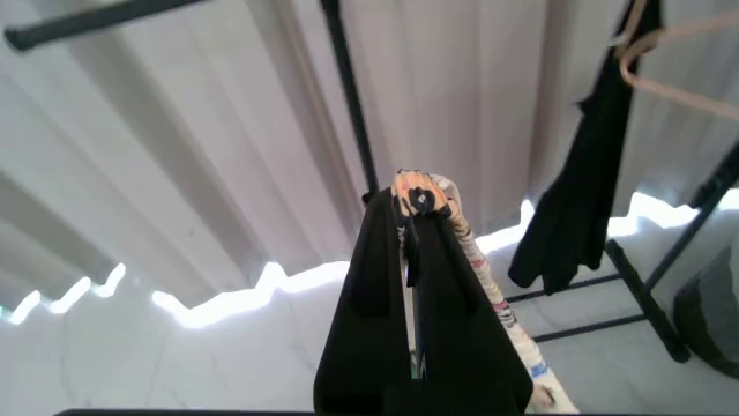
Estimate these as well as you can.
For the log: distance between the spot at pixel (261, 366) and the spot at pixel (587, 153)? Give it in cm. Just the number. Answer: 113.3
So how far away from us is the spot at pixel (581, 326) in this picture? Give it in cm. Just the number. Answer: 113.8
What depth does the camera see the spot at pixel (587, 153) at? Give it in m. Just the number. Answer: 0.588
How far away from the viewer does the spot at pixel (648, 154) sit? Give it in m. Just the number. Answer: 1.133
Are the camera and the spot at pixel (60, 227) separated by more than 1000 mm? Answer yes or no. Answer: yes
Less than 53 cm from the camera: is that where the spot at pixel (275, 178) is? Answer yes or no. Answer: no
